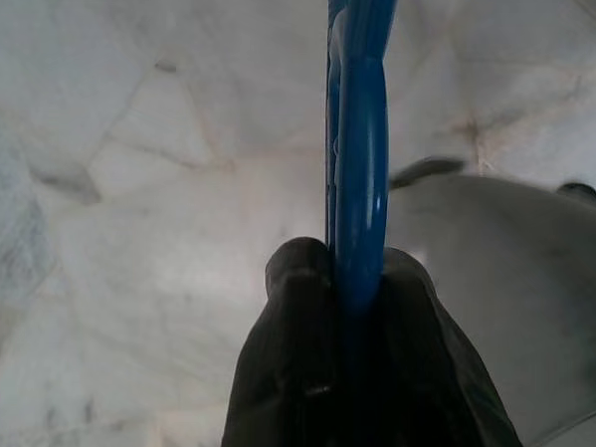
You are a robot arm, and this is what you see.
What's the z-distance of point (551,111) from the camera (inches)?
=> around 22.1in
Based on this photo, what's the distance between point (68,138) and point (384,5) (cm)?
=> around 70.4cm
